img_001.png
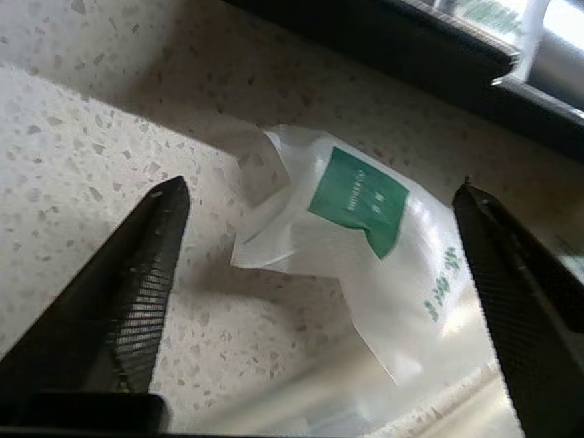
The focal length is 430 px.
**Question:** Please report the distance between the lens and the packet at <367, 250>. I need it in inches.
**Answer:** 4.9

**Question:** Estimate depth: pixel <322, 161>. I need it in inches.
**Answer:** 4.8

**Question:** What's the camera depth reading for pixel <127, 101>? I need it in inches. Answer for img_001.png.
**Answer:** 5.8

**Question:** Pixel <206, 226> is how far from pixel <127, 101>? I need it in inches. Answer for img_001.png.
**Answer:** 2.0

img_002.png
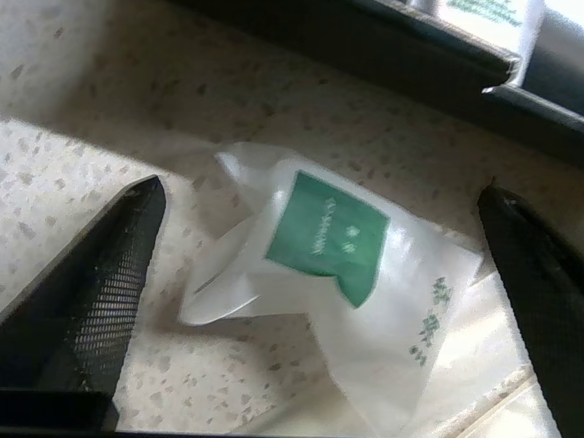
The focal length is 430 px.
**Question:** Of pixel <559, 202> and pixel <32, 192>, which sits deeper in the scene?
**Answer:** pixel <559, 202>

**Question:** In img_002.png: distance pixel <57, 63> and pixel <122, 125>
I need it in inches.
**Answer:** 1.0

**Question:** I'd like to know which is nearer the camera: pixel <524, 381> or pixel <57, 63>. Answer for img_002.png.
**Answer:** pixel <57, 63>

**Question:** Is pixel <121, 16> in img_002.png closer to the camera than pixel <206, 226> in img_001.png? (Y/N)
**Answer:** Y

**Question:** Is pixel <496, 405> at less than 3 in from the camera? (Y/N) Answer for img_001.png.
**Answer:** N

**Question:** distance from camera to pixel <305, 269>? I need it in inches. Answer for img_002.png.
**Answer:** 3.9

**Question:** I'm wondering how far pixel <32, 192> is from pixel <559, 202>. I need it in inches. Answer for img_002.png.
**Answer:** 6.7

